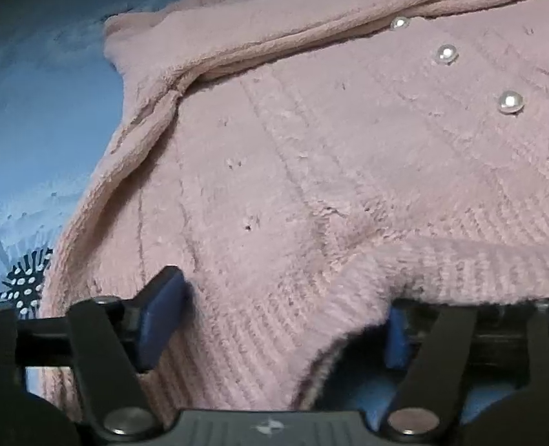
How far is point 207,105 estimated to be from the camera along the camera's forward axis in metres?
0.280

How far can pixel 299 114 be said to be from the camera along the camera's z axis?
0.811 feet

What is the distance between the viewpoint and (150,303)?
125 millimetres

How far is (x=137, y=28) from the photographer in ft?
1.277

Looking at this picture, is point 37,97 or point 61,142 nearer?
point 61,142

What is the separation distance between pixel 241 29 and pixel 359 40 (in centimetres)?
7.9

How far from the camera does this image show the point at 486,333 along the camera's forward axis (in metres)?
0.094

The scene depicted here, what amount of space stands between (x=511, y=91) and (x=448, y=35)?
82 millimetres

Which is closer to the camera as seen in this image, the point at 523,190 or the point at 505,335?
the point at 505,335

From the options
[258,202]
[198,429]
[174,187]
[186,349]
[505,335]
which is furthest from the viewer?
[174,187]

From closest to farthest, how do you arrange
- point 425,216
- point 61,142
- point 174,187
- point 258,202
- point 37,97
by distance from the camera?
point 425,216, point 258,202, point 174,187, point 61,142, point 37,97

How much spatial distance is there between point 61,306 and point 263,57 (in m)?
0.208

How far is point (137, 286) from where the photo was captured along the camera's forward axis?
6.72 inches

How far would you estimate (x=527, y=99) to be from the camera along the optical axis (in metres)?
0.203

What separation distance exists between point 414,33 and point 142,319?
0.252 metres

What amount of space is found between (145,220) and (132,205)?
16 mm

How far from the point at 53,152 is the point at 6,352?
9.61 inches

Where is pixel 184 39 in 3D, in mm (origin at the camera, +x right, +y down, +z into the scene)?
(-60, -121, 301)

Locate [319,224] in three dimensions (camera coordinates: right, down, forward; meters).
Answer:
(0.016, 0.001, 0.177)

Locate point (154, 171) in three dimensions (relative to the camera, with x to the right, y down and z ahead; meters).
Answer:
(-0.061, -0.025, 0.239)

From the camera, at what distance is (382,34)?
29.8 centimetres

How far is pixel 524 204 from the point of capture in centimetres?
14.9

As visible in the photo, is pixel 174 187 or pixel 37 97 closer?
pixel 174 187
